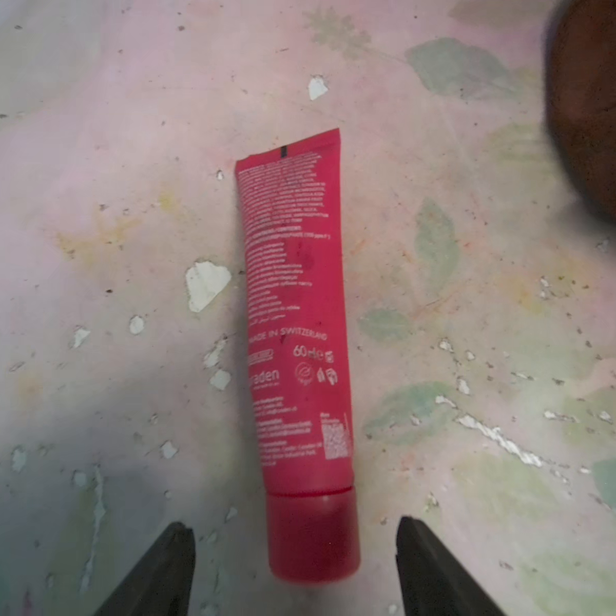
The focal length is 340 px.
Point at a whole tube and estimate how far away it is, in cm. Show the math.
Pixel: (299, 329)
Opposite edges: (247, 360), (348, 356)
Span in the image = √((348 - 247)² + (360 - 356)²) = 101 px
Actual span ≈ 3.3 cm
Distance = focal length × actual span / span in the image = 340 × 3.3 / 101 = 11.1 cm
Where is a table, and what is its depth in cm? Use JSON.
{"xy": [27, 268], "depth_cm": 14.1}
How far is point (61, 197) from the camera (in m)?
0.147
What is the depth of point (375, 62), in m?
0.158
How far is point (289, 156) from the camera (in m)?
0.128
